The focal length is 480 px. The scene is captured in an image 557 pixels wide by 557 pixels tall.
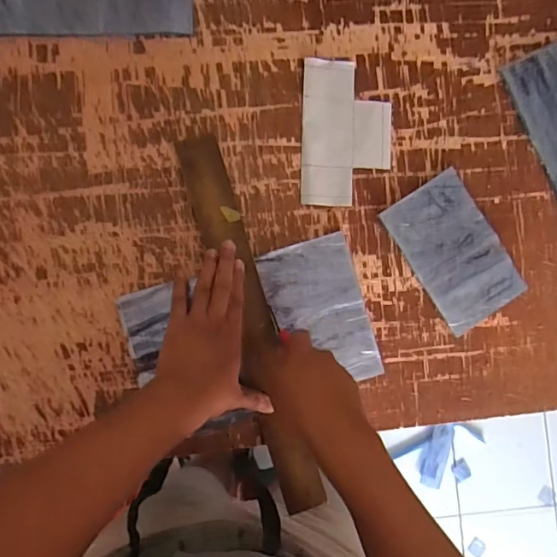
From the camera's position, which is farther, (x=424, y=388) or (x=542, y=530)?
(x=542, y=530)

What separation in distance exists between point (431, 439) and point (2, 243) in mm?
1294

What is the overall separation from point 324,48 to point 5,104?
0.367m

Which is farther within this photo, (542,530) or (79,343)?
(542,530)

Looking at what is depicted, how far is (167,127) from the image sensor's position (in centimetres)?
55.0

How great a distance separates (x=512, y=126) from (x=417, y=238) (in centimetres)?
18.7

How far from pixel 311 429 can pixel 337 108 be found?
36.7cm

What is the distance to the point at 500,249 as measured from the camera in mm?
571

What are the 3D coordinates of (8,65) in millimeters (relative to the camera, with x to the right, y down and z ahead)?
(-301, -237, 536)

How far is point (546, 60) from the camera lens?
59.0 cm

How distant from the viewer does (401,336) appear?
0.567 meters

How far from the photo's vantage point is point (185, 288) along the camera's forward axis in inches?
20.34

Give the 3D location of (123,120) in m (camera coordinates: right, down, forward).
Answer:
(-0.176, -0.178, 0.546)

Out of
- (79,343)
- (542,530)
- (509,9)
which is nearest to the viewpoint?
(79,343)

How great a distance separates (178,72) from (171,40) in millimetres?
37

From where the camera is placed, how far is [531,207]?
23.07 inches

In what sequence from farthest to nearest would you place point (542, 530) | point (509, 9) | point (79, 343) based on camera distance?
point (542, 530) > point (509, 9) > point (79, 343)

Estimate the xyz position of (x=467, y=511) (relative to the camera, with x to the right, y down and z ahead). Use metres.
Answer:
(0.567, 0.698, 1.446)

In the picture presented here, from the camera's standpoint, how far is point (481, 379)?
1.883ft

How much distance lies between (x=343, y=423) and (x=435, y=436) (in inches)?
46.09

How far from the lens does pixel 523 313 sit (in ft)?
1.908

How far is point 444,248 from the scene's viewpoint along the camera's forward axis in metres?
0.568
